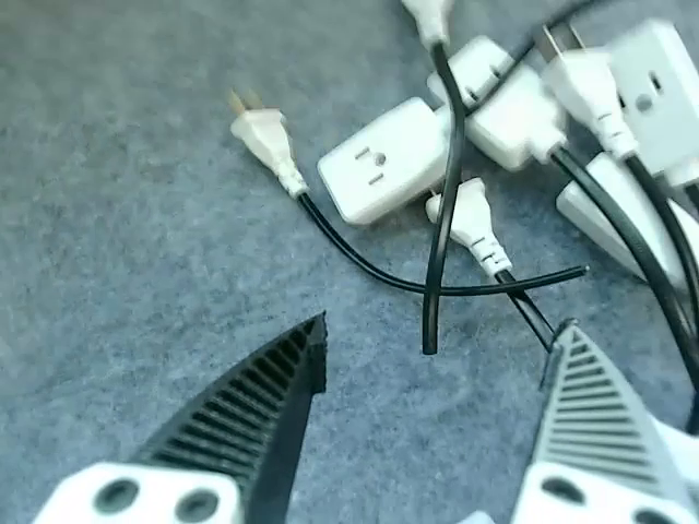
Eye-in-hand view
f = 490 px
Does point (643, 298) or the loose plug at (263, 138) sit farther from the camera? I think the loose plug at (263, 138).
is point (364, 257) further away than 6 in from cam yes
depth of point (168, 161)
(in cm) Looks like 27.5 cm.
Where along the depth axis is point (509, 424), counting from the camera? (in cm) That's 19.8 cm.
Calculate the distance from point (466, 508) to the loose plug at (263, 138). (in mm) About 191 mm apart.
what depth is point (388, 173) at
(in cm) 21.9 cm or so.
